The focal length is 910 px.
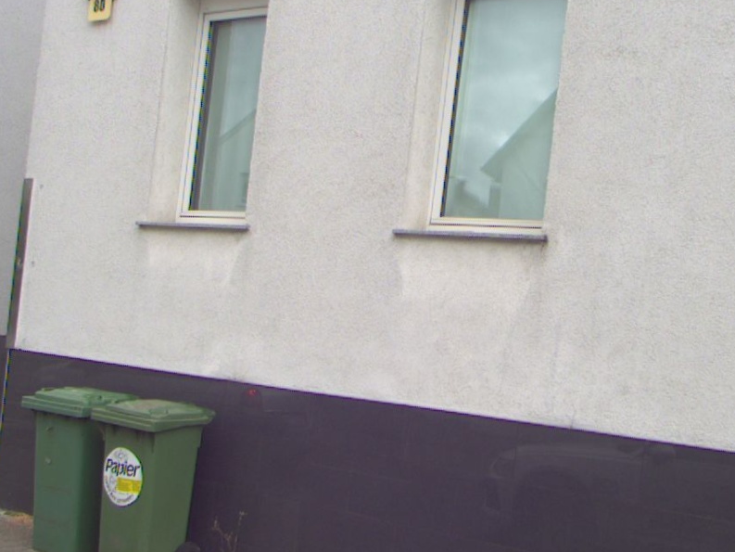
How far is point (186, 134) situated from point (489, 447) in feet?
9.58

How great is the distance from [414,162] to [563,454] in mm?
1674

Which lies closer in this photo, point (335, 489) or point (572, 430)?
point (572, 430)

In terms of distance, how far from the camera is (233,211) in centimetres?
577

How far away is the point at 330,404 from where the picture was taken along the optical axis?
4874mm

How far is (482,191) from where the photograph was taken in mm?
4958

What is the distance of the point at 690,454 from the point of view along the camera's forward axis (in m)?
3.88

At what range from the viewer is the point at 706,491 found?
3812mm

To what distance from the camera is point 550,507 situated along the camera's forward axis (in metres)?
4.17

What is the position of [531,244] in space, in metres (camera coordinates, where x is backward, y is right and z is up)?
(-4.42, 0.79, 0.14)

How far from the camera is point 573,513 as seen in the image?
13.5 feet

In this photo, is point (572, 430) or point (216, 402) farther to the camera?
point (216, 402)

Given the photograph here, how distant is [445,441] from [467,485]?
24 cm

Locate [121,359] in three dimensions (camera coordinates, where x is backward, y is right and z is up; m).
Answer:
(-5.72, -1.53, -0.51)

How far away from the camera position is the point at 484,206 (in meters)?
4.91

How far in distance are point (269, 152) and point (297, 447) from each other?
1.63 meters

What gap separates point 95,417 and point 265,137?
1.79 metres

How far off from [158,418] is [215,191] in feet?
5.98

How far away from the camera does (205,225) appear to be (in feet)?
17.8

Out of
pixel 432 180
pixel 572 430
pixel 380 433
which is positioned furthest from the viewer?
pixel 432 180

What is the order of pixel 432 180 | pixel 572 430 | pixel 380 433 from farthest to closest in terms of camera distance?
pixel 432 180
pixel 380 433
pixel 572 430

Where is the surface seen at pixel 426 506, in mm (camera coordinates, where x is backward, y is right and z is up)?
(-4505, 299, -1112)

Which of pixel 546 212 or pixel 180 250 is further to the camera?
pixel 180 250
